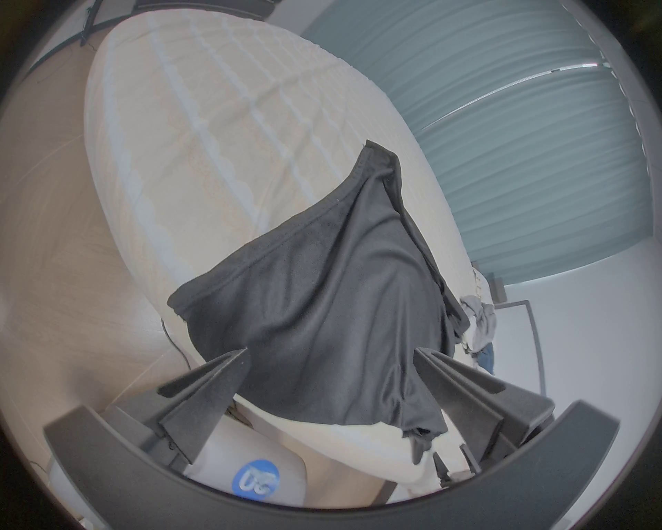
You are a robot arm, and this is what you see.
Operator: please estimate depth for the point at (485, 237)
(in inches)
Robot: 51.4
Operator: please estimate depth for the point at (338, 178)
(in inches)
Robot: 9.0
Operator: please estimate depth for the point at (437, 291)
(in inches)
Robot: 15.2
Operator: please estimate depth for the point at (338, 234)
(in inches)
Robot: 7.5
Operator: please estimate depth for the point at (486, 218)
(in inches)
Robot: 48.0
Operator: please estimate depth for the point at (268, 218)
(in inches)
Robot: 5.8
